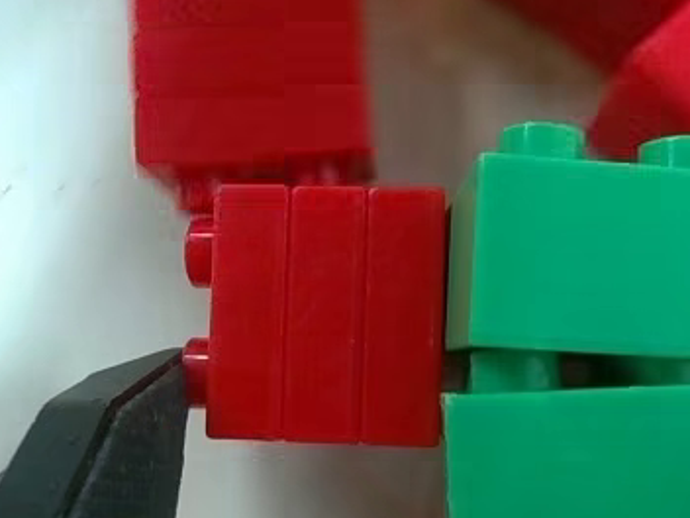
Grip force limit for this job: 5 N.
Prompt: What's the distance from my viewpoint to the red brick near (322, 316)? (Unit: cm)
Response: 9.1

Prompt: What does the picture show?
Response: Red and green toy bricks sit close together over a pale surface, with a dark gripper finger at the lower left.

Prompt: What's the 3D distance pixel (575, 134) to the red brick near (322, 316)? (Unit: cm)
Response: 3.6

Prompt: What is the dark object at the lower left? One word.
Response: Gripper

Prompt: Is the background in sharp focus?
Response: No, it's blurry

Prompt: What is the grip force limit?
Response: 5 N

